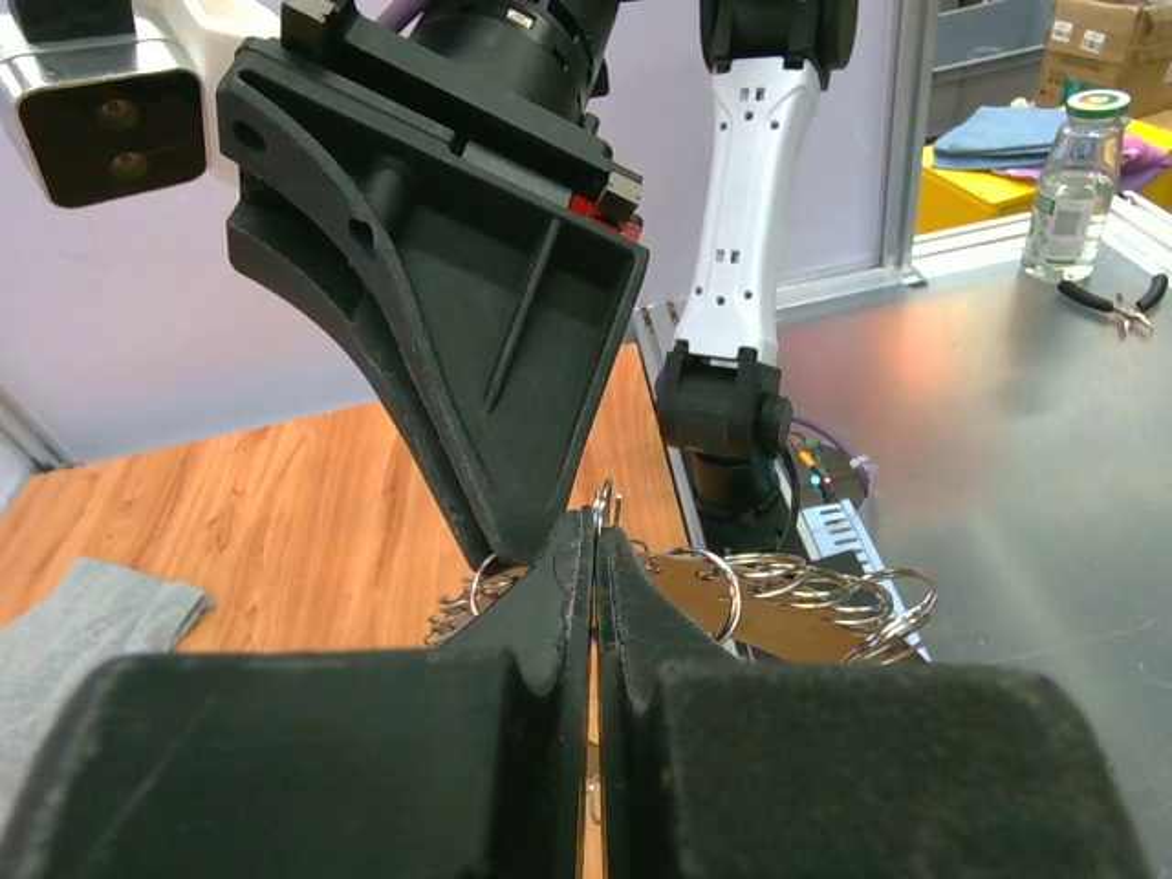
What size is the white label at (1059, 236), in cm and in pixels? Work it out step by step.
Real size ≈ 5.9 cm
Endpoints: (1055, 262), (1065, 200)
Size in pixels = √((1065 − 1055)² + (262 − 200)²) = 63 px
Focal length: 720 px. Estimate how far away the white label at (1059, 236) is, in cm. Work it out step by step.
Depth = focal length × real size ÷ size in pixels = 720 × 5.9 ÷ 63 = 67.4 cm
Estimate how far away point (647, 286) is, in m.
0.814
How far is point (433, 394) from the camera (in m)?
0.156
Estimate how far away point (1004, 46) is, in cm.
197.1
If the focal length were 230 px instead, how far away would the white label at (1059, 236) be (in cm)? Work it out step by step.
Depth = focal length × real size ÷ size in pixels = 230 × 5.9 ÷ 63 = 21.5 cm
